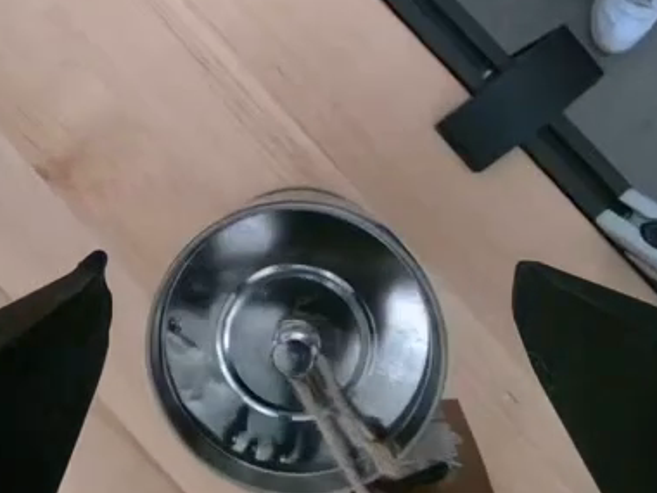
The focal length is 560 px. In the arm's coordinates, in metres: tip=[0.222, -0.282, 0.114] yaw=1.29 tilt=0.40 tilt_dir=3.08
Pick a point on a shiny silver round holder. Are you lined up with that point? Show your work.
Shiny silver round holder: at (296, 336)
Going straight down, the gripper lands at: (321, 275)
Error right in the picture: about -0.007 m
Error up in the picture: about -0.015 m
Picture right, in the arm's axes = (cos(yaw), sin(yaw)) = (cos(1.29), sin(1.29)) = (0.277, 0.961)
Picture up, in the arm's axes = (-sin(yaw), cos(yaw)) = (-0.961, 0.277)
Move = error right * picture right + error up * picture up = -0.007 * (0.277, 0.961) + (-0.015) * (-0.961, 0.277) = (0.012, -0.011) m
Target = tip + move = (0.222, -0.282) + (0.012, -0.011) = (0.234, -0.293) m
Length of the move = sqrt(0.012^2 + (-0.011)^2) = 0.016 m
Lined up (within 0.02 m)? 0.016 < 0.02, so yes
